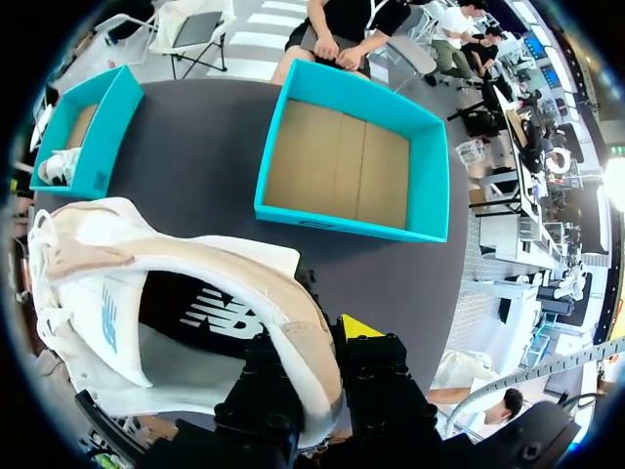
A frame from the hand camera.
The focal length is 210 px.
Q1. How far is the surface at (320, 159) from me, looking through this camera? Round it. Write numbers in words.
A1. forty-three centimetres

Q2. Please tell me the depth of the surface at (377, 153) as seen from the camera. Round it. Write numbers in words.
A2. forty-seven centimetres

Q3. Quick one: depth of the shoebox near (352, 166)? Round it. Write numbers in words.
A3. forty-five centimetres

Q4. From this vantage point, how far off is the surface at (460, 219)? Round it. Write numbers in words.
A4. sixty centimetres

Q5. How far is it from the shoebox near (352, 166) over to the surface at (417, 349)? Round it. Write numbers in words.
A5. fifty-eight centimetres

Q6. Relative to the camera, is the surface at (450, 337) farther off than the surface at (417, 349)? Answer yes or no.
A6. yes

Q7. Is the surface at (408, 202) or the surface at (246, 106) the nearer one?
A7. the surface at (246, 106)

